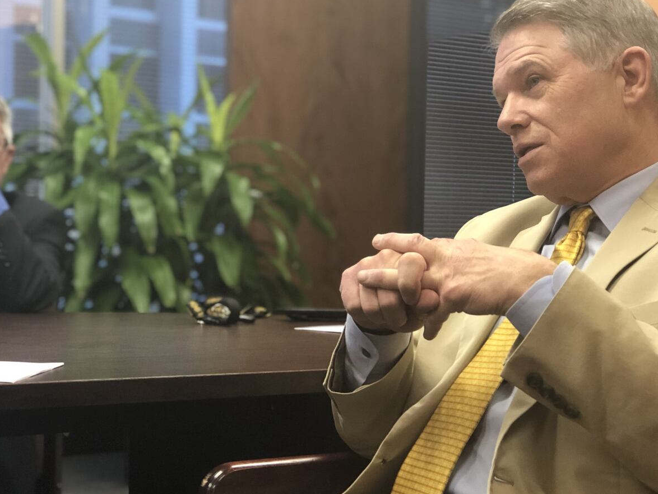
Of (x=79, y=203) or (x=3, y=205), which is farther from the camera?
(x=79, y=203)

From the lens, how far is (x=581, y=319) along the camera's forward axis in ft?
3.45

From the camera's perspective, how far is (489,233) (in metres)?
1.53

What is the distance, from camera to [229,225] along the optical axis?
4248mm

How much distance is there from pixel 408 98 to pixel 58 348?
163 inches

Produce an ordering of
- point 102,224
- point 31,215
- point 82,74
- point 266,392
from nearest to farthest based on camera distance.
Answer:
point 266,392 < point 31,215 < point 102,224 < point 82,74

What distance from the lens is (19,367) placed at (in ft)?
4.30

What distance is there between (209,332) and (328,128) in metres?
3.42

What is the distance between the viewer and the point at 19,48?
473cm

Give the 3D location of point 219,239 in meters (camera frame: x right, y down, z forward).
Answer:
(-0.47, -0.03, 4.10)

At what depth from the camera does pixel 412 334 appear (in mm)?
1445

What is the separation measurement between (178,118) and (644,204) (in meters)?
3.60

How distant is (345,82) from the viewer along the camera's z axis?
211 inches

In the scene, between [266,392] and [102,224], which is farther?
[102,224]

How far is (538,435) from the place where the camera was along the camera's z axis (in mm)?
1183

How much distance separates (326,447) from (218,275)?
8.29 feet

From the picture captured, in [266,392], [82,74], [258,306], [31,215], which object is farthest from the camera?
[82,74]

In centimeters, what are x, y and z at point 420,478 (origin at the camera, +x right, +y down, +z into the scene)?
(12, 32, 131)

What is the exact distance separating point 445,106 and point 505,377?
1.40 metres

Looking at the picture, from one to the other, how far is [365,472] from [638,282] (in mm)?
448

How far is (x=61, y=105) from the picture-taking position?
4258 mm

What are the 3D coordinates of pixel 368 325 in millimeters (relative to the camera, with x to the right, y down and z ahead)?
(53, 106, 1304)
